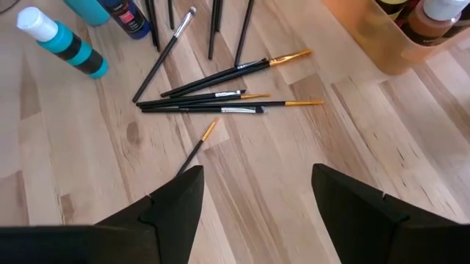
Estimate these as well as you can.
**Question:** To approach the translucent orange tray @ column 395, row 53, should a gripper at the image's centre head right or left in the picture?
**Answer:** right

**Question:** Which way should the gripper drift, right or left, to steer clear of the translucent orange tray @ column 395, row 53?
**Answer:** left

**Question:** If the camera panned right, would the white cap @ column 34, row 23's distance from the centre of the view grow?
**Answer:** yes

